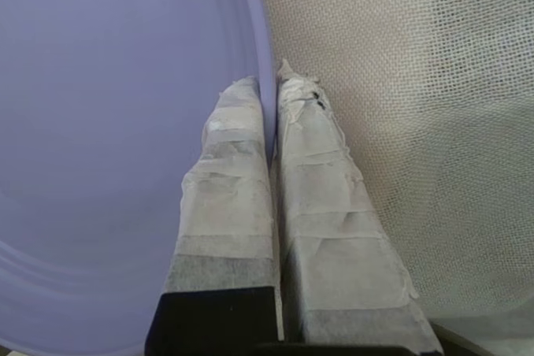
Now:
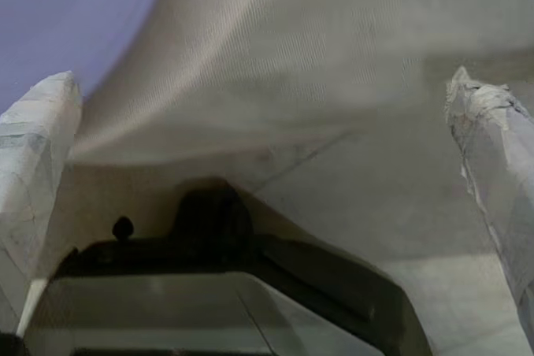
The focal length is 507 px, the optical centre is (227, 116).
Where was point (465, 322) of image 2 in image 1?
out of view
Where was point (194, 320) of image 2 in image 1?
out of view
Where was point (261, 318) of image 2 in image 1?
out of view
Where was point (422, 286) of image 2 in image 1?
out of view
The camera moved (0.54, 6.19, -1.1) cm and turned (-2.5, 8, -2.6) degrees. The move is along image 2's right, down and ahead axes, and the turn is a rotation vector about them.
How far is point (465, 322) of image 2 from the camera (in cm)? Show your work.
Match in image 1: out of view, so can't triangulate
Depth by eye ≈ 66.3 cm
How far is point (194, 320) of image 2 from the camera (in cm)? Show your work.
Match in image 1: out of view, so can't triangulate
Depth by eye ≈ 51.0 cm
